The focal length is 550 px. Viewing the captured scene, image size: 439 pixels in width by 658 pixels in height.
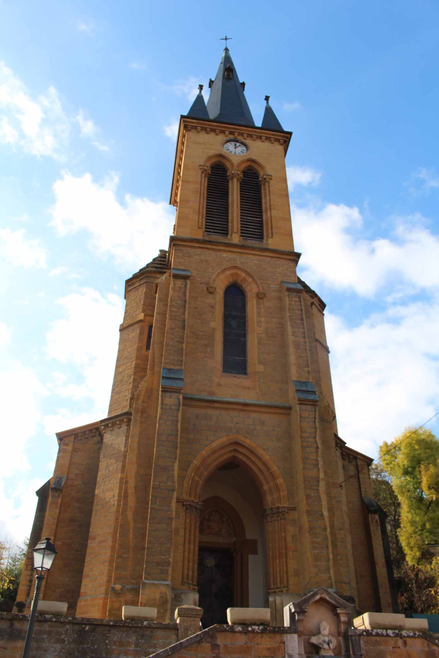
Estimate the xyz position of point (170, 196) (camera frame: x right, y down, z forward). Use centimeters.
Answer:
(-254, -693, 2842)

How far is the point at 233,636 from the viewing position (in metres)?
7.72

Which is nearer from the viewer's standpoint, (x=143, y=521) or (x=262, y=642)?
(x=262, y=642)

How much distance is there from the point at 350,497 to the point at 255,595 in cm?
518

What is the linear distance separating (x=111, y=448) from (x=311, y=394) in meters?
6.04

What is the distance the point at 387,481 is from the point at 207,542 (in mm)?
19624

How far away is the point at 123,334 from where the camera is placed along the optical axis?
67.0ft

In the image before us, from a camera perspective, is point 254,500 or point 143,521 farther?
point 254,500

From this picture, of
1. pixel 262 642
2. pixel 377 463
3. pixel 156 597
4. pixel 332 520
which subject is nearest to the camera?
pixel 262 642

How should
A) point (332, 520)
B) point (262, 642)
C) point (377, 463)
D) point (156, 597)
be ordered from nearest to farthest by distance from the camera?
point (262, 642) → point (156, 597) → point (332, 520) → point (377, 463)

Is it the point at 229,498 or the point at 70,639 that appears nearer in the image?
the point at 70,639

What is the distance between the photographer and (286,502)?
13773 millimetres

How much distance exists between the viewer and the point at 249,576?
48.5ft

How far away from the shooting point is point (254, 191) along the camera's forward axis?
69.1 ft

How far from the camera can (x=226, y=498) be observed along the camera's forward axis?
16.2 metres

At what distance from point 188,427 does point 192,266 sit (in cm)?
570

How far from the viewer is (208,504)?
16172mm

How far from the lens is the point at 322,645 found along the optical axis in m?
7.92

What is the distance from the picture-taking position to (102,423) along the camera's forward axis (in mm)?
16859

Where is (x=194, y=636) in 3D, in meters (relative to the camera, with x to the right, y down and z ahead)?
(-0.35, 4.25, 7.54)

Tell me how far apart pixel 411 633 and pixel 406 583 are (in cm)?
1907

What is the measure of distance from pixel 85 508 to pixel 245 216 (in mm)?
11349

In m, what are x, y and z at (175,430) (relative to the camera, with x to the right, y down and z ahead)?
(-1.08, 2.51, 13.41)
